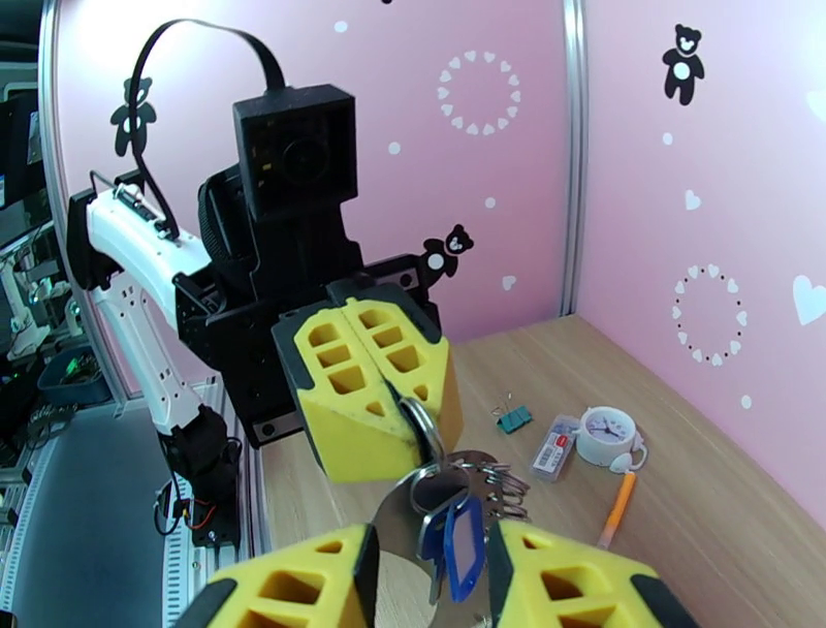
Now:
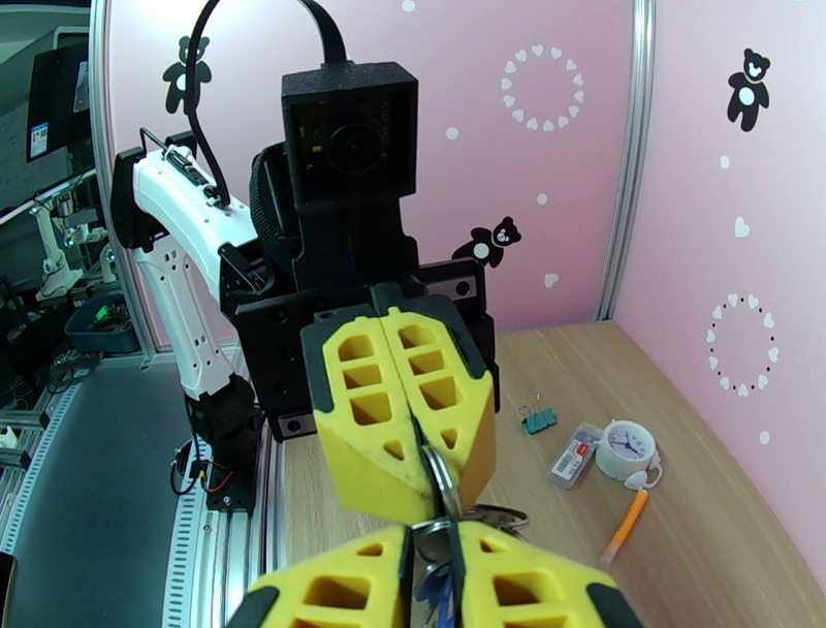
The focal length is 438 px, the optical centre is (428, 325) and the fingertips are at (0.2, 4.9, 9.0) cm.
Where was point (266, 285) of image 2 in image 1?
[220, 308]
